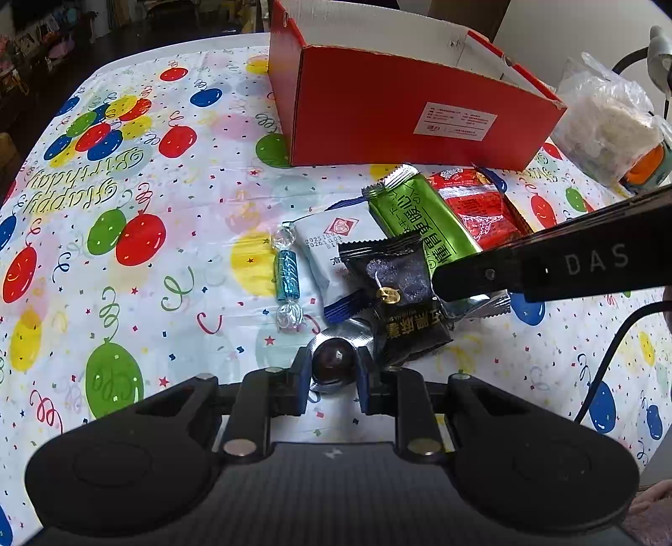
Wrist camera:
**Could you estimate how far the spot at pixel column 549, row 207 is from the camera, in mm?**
About 288mm.

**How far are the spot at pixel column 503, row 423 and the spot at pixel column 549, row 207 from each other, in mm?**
About 326mm.

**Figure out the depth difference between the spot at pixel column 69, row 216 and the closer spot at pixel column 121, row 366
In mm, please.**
About 43mm.

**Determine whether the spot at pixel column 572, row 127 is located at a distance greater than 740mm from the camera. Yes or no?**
No.

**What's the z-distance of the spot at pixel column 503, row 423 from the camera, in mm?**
About 63mm.

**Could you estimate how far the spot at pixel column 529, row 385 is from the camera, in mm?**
About 186mm.

